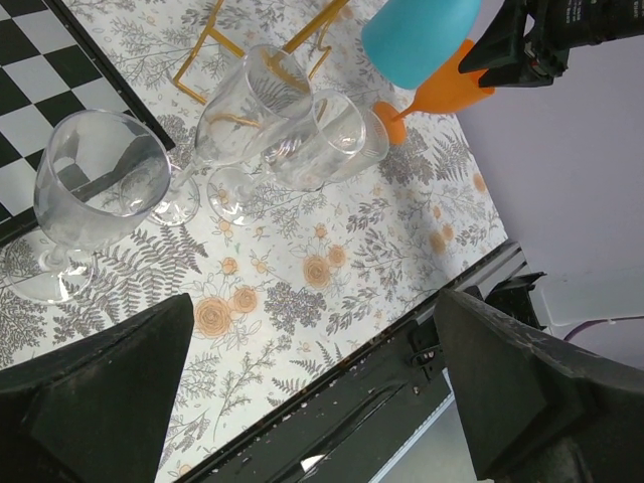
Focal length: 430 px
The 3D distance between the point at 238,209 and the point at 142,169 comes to 26.4cm.
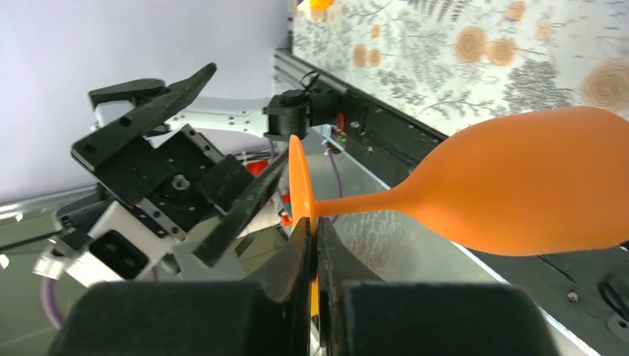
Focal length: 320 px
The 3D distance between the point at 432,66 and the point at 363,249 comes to 40.1cm.
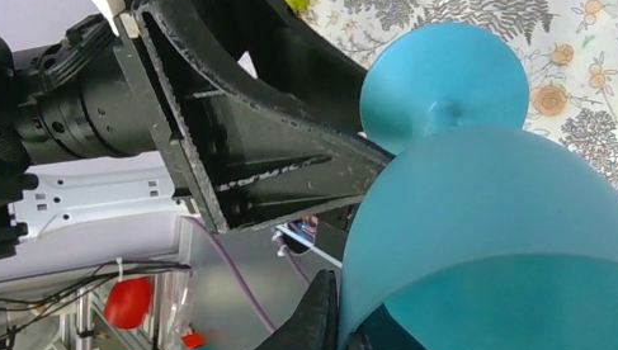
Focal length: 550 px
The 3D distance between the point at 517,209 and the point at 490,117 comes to 14.1cm.
